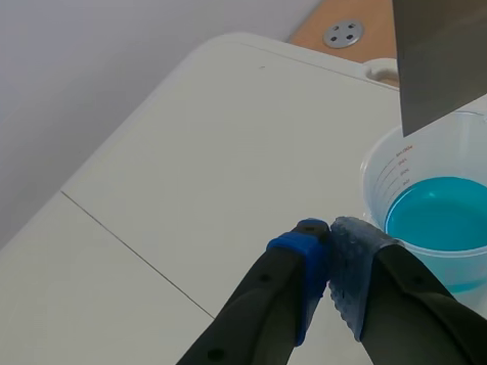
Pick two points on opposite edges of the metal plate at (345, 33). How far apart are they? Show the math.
Actual span: about 7.9 cm
Edge pixels: (323, 40), (362, 27)
Apparent span = sqrt((362 - 323)^2 + (40 - 27)^2) = 41 px
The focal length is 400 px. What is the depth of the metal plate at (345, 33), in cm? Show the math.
Distance = focal length * actual span / apparent span = 400 * 7.9 / 41 = 77.1 cm
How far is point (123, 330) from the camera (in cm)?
32.8
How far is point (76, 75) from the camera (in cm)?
53.0
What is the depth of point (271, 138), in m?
0.387
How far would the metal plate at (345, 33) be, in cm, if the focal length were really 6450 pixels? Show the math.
Distance = focal length * actual span / apparent span = 6450 * 7.9 / 41 = 1242.8 cm
